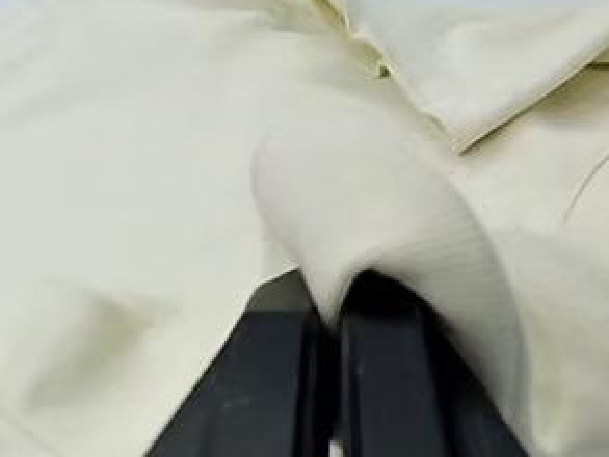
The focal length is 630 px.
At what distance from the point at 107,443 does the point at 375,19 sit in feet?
0.71

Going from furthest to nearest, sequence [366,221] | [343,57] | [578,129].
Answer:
[343,57]
[578,129]
[366,221]

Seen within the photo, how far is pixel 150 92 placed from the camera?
339mm

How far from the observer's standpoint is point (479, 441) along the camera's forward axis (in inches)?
2.34

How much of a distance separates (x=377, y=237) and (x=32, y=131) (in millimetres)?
298

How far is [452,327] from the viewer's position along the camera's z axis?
73mm

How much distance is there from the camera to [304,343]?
6.9cm

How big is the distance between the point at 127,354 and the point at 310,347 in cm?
14.5

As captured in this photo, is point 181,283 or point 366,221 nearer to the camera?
point 366,221

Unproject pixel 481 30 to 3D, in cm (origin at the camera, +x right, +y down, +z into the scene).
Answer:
(7.2, -8.0, 25.4)

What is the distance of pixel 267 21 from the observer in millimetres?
362

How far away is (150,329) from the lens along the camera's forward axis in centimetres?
20.9

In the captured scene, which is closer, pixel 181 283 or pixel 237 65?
pixel 181 283

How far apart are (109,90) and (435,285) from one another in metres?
0.31

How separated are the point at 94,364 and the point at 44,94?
0.21m

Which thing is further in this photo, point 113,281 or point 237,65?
point 237,65

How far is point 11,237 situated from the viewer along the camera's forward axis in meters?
0.27

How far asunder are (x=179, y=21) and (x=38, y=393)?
26.1 centimetres

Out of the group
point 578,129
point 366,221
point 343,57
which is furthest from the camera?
point 343,57

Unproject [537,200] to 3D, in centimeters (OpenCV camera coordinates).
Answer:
(7.5, -0.9, 19.7)

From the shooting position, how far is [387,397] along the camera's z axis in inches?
2.43

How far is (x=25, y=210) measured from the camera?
284mm

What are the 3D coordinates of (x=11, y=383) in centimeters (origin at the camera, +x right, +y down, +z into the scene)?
(-8.5, 4.6, 19.6)
